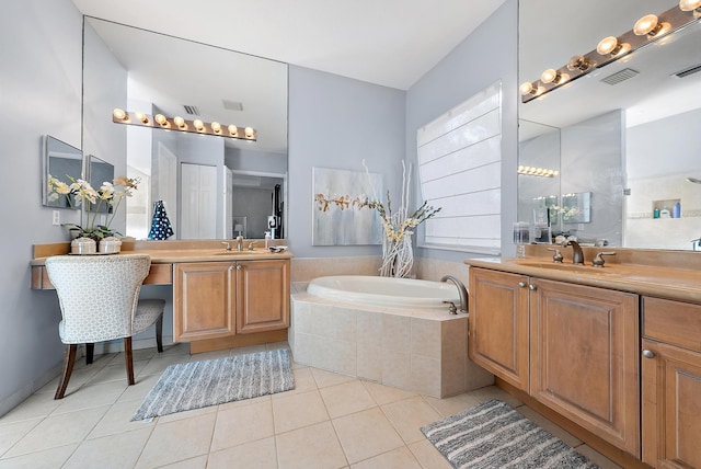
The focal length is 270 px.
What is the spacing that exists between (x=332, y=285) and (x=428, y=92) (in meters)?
2.28

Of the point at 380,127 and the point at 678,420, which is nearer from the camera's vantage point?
the point at 678,420

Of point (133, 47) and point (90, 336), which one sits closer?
point (90, 336)

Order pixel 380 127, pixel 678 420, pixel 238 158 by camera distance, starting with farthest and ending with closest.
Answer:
pixel 380 127, pixel 238 158, pixel 678 420

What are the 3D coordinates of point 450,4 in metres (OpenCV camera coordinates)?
(0.76, -1.75, 2.06)

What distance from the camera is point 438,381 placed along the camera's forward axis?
1693 millimetres

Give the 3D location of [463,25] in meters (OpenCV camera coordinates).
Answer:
(0.95, -1.75, 2.27)

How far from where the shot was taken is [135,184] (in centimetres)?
232

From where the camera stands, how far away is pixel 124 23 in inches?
89.2

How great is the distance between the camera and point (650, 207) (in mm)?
1371

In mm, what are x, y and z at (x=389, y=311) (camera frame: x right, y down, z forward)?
(269, 533, 1867)

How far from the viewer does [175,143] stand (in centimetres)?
250

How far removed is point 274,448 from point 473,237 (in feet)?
6.82

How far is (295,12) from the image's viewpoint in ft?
6.98

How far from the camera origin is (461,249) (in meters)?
2.50

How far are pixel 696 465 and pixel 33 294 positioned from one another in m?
3.23

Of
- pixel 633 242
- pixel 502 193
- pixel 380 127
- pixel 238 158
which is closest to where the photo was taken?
pixel 633 242

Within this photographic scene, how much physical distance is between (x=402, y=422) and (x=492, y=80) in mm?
2528

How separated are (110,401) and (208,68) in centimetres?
276

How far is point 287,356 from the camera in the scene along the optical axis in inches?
88.9

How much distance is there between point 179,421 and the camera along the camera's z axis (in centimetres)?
149

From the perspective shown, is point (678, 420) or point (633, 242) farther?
point (633, 242)

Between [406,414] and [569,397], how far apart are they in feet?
2.63
